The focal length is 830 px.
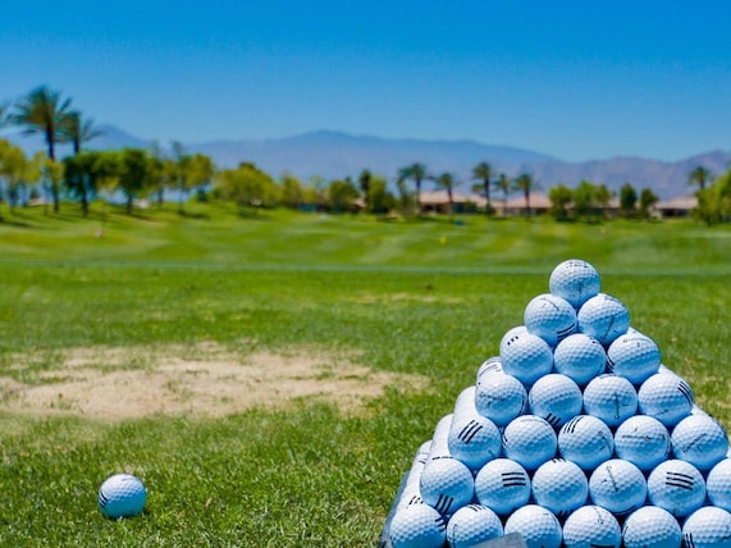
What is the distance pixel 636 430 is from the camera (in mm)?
5363

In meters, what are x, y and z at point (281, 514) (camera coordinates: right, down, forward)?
(-0.66, 1.89, 6.57)

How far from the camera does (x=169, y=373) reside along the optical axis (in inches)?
485

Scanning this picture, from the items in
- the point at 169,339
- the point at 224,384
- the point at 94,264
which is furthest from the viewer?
the point at 94,264

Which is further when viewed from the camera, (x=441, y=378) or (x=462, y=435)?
(x=441, y=378)

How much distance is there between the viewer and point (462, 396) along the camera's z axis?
22.3 ft

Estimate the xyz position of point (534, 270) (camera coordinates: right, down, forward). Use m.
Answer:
(6.31, -0.12, 31.00)

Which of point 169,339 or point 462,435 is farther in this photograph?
point 169,339

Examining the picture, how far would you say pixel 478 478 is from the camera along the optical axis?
5360mm

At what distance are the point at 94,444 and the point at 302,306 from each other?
1128 cm

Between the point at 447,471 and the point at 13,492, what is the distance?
163 inches

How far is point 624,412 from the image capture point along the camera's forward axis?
18.2ft

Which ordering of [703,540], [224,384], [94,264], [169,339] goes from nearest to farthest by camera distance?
[703,540]
[224,384]
[169,339]
[94,264]

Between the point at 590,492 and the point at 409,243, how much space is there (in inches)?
1593

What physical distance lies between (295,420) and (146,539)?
3.48 metres

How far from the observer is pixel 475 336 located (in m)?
15.1

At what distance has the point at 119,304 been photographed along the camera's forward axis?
2049 centimetres

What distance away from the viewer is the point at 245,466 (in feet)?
25.7

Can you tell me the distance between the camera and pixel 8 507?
6.95 meters

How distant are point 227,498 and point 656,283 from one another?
1945cm

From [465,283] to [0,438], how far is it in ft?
56.3

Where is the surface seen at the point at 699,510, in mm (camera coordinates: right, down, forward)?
(2064, 1459, 5108)
